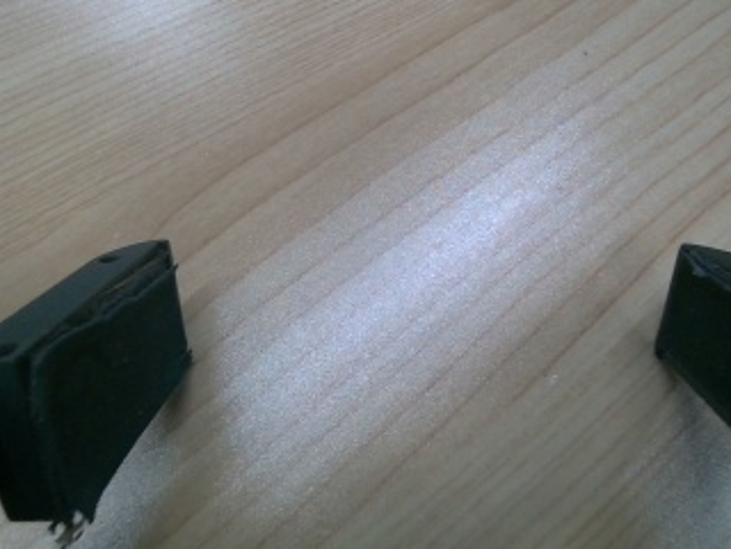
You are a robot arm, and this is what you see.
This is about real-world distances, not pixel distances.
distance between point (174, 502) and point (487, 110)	0.107 m.
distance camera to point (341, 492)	0.088 m.
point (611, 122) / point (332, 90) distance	0.069 m.
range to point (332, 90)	0.123 m.
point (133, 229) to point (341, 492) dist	0.070 m.
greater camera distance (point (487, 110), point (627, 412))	Point (487, 110).
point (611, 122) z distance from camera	0.118 m.
